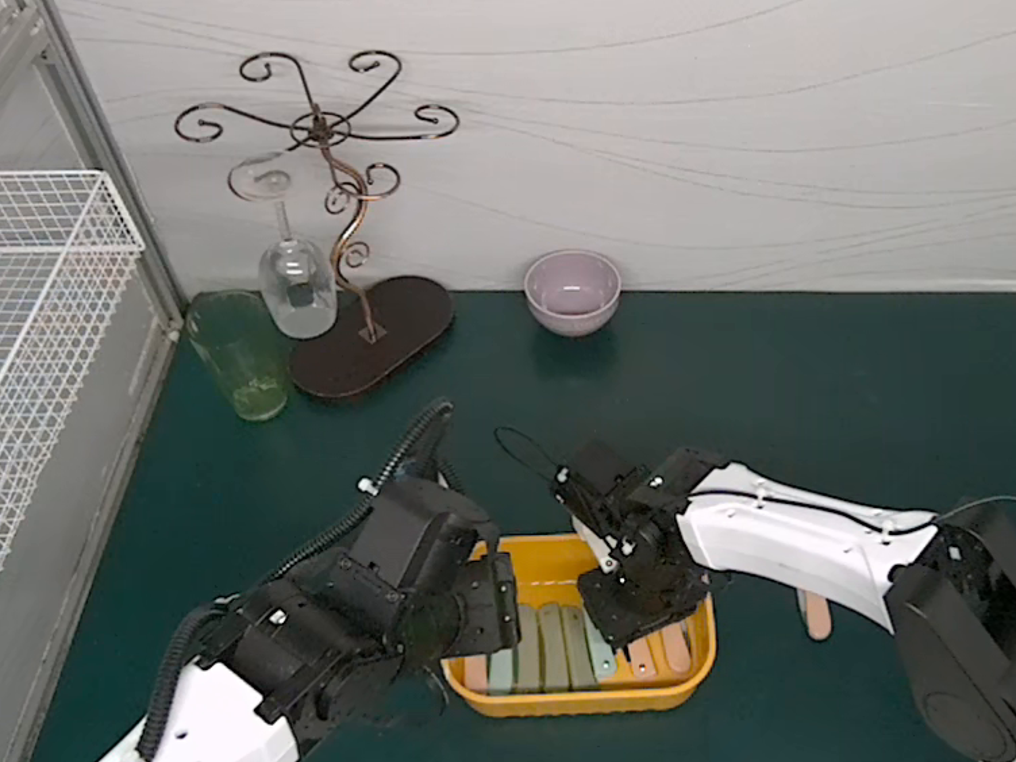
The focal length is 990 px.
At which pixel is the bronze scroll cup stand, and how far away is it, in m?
(377, 339), 1.179 m
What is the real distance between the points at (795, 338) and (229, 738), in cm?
88.7
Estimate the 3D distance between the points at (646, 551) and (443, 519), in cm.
18.4
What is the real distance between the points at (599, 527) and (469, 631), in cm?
15.0
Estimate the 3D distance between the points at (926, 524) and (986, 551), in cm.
3.6
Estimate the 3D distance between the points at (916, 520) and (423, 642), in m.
0.309
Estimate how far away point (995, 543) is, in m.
0.568
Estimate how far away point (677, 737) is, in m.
0.896
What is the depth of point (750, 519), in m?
0.655
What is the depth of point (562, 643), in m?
0.929
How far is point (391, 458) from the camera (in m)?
0.584
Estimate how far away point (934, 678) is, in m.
0.550
